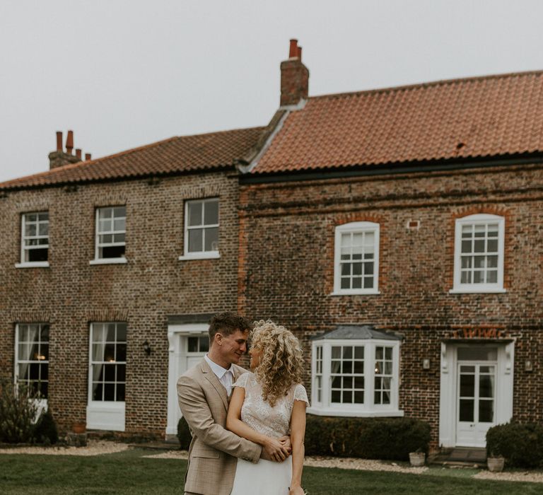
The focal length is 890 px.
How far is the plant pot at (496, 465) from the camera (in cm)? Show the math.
Endpoints: (486, 464), (504, 464)
True size: about 31.9 cm
Size in pixels = 504 - 486 = 18 px
Depth = focal length * true size / size in pixels = 890 * 31.9 / 18 = 1577.3 cm
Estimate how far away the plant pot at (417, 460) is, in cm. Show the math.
Endpoints: (409, 458), (425, 458)
True size: about 31.8 cm
Size in pixels = 425 - 409 = 16 px
Depth = focal length * true size / size in pixels = 890 * 31.8 / 16 = 1768.9 cm
